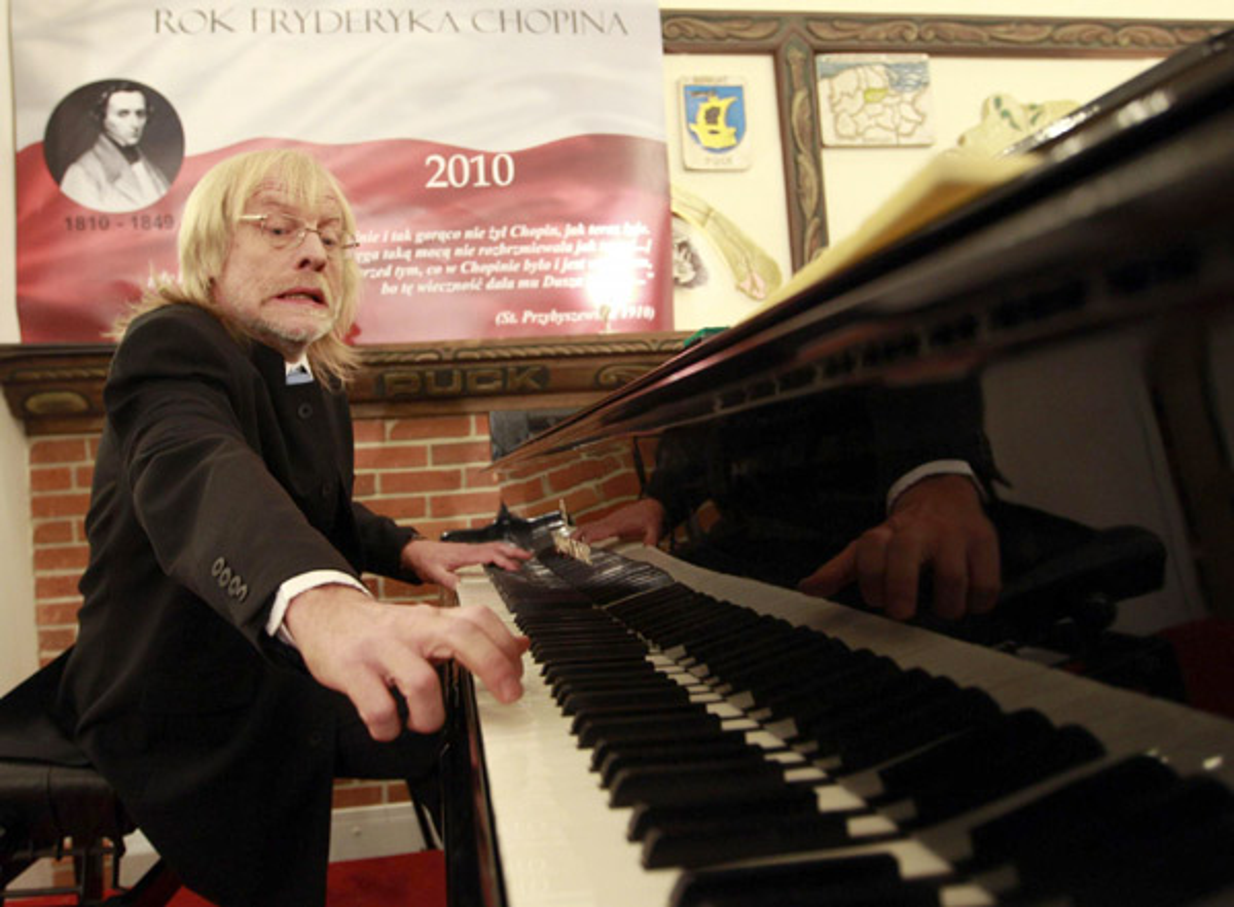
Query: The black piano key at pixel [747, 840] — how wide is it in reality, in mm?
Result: 13 mm
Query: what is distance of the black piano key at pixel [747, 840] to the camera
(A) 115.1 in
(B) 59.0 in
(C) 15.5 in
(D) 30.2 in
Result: C
